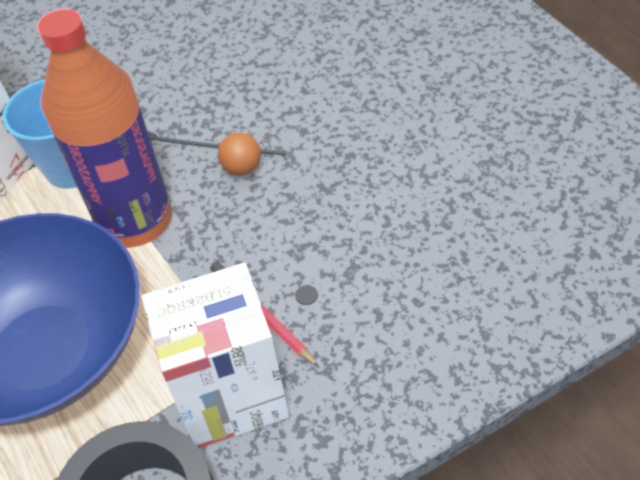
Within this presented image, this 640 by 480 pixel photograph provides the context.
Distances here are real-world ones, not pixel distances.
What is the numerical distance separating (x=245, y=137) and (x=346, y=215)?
116 mm

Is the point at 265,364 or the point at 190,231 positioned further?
the point at 190,231

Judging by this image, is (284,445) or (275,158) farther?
(275,158)

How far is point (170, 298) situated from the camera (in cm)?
54.5

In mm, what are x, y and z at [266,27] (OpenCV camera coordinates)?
(-58, -232, 902)

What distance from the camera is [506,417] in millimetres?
622

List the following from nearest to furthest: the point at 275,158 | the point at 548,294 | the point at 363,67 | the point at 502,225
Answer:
1. the point at 548,294
2. the point at 502,225
3. the point at 275,158
4. the point at 363,67

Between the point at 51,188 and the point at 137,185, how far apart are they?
144 mm

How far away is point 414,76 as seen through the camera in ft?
2.75

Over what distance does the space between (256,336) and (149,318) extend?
72mm

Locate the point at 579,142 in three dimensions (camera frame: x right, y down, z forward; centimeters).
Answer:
(24.2, -9.1, 77.1)

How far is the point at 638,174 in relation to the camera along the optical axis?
0.74 metres

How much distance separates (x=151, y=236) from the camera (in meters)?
0.72

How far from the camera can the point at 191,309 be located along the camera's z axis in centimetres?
53.9

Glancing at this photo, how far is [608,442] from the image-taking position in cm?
143.1

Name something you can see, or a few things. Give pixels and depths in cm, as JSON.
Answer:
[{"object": "ball", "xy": [239, 154], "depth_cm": 74.2}, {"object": "box", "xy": [217, 355], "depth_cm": 52.0}]

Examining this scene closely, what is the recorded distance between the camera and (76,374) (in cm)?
64.6

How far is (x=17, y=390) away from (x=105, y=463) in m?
0.12
